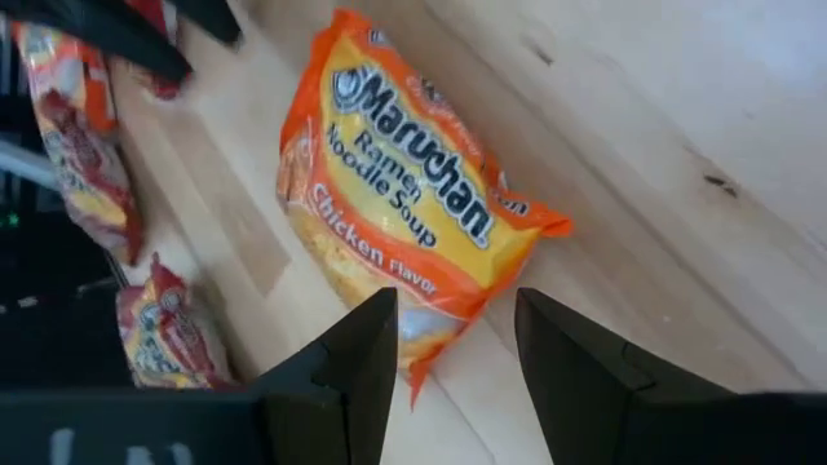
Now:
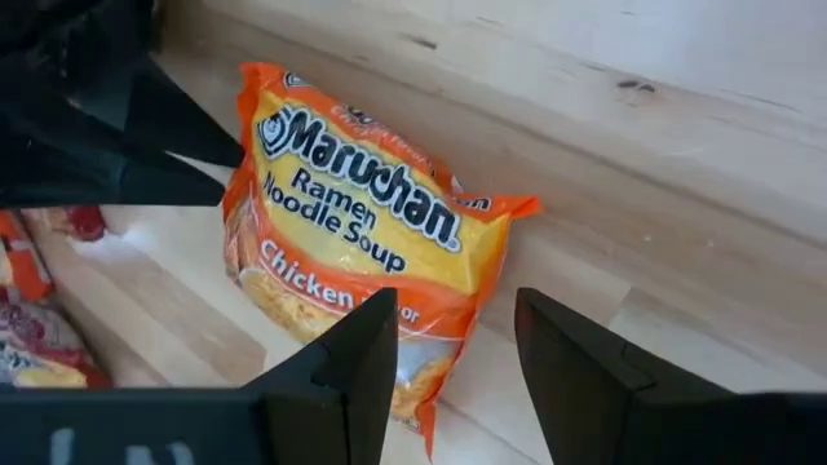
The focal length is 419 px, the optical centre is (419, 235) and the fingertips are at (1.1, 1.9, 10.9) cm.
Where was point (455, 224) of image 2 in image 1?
[488, 224]
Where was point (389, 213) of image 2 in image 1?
[434, 194]
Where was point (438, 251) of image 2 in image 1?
[468, 242]
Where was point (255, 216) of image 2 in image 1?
[310, 156]
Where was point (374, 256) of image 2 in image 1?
[410, 226]
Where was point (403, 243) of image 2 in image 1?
[439, 224]
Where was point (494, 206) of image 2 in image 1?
[530, 214]
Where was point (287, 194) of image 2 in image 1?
[347, 149]
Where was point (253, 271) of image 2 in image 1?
[301, 206]
